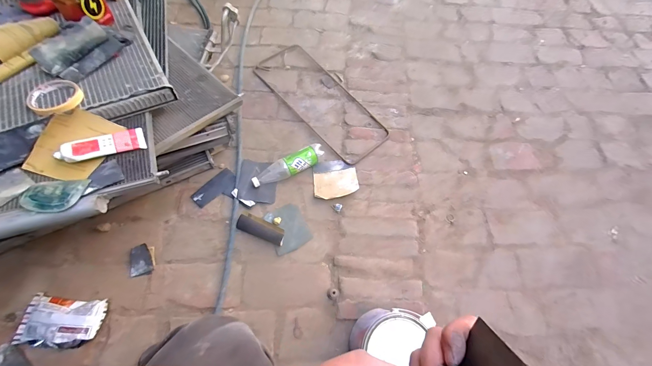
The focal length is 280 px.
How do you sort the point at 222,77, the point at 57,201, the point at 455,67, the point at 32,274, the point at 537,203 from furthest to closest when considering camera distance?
the point at 455,67 > the point at 222,77 > the point at 537,203 > the point at 32,274 > the point at 57,201

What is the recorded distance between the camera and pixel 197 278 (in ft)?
2.407

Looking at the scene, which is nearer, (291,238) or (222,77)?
(291,238)

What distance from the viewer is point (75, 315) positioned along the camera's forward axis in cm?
64.6

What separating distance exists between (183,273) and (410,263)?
618 millimetres

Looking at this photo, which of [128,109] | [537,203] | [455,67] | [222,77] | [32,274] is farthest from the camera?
[455,67]

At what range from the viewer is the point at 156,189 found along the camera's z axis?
32.05 inches

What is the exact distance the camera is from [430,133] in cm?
98.5

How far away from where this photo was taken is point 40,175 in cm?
51.7

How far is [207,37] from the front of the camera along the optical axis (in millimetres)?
841

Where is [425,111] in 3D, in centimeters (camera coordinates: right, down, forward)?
(36.5, -26.4, 102.2)

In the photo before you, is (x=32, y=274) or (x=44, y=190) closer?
(x=44, y=190)

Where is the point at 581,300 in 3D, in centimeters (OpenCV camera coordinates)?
(66.3, 30.6, 71.9)

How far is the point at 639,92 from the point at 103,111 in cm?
177.7

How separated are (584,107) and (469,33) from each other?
1.765 ft

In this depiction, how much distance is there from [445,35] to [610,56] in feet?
2.223

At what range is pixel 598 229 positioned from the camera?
83.7 centimetres

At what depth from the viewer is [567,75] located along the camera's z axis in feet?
3.684

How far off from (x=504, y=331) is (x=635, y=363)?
0.310m

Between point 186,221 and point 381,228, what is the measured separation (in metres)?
0.567

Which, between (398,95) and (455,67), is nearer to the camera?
(398,95)

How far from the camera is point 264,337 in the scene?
68.9cm

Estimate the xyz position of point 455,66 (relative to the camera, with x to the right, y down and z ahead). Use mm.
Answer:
(528, -478, 1133)
